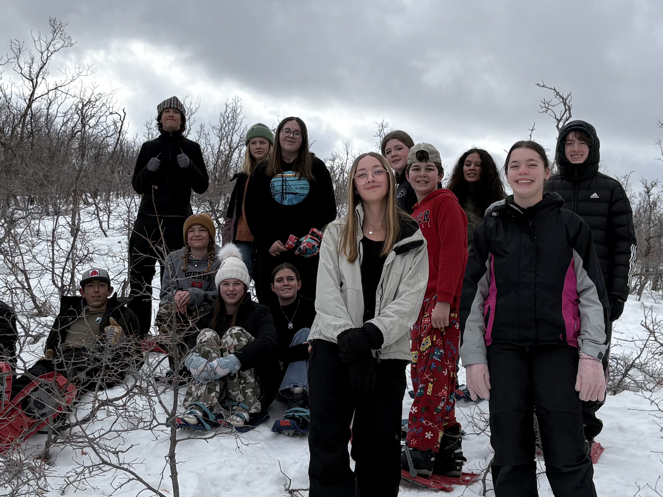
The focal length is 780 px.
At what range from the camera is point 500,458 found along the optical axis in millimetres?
3560

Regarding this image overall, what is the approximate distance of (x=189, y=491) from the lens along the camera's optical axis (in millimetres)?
4422

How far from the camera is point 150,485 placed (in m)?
3.88

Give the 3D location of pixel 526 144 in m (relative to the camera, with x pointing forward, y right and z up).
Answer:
(3.70, 0.91, 0.49)

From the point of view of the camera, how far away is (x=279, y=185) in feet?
19.1

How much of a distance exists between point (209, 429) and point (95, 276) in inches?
57.3

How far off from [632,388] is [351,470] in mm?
4278

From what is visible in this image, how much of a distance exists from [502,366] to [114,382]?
9.94ft

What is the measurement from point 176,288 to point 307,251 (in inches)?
38.3

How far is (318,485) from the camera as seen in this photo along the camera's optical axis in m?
3.42

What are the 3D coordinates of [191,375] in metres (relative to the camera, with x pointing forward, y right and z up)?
(5.19, -0.93, -0.84)

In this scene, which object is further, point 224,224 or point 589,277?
point 224,224

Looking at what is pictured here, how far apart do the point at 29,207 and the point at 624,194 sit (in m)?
8.33

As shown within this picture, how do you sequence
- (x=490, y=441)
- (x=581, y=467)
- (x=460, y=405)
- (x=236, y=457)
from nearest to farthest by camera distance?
(x=581, y=467)
(x=490, y=441)
(x=236, y=457)
(x=460, y=405)

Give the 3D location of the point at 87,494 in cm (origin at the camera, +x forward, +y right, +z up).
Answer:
(442, -138, -139)

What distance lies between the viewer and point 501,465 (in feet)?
11.6

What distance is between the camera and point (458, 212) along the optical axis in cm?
433

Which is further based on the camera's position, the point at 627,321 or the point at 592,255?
the point at 627,321

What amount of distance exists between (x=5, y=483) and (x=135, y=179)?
3.27 metres

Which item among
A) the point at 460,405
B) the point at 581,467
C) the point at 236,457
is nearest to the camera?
the point at 581,467

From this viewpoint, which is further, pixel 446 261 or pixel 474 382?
pixel 446 261

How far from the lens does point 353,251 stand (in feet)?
11.9

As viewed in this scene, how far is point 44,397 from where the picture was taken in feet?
16.2
